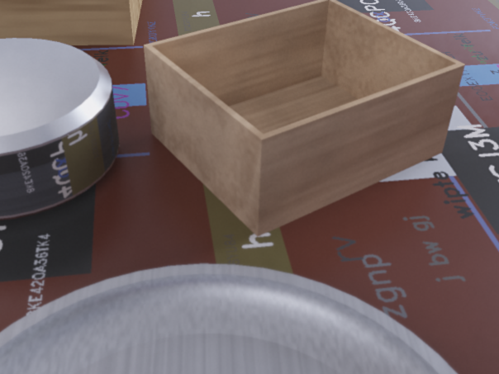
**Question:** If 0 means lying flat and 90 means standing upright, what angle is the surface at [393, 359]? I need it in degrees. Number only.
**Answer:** 40

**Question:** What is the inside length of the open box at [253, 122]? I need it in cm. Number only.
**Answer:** 9.1

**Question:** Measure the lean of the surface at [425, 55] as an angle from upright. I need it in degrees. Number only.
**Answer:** 0

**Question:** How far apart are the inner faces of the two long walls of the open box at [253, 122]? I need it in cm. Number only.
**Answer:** 7.5

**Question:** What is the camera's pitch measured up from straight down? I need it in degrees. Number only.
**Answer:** 52

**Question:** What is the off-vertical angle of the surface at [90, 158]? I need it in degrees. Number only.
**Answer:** 0

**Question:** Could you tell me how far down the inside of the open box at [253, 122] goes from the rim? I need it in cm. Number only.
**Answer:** 3.9

